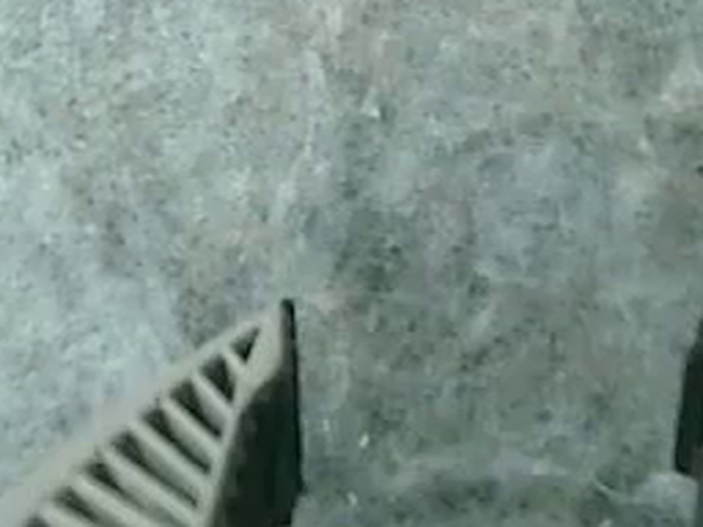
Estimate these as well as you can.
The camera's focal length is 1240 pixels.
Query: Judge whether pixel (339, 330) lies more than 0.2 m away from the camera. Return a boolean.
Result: False
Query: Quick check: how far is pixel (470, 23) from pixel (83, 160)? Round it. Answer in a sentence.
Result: The 3D distance between pixel (470, 23) and pixel (83, 160) comes to 0.05 m.
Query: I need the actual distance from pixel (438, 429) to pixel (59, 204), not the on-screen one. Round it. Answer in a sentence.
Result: distance from pixel (438, 429) to pixel (59, 204) is roughly 0.05 m
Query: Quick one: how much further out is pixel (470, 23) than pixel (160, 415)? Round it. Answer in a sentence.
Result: The front-to-back separation from pixel (160, 415) back to pixel (470, 23) is 0.03 m.
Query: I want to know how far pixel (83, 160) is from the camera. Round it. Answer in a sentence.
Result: The depth of pixel (83, 160) is 0.15 m.
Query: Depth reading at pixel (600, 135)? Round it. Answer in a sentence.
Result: Judging by eye, pixel (600, 135) is 0.14 m from the camera.
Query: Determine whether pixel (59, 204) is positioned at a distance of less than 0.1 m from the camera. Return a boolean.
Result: False
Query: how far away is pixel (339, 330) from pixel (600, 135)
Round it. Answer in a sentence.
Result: Between pixel (600, 135) and pixel (339, 330), the distance is 0.04 m.
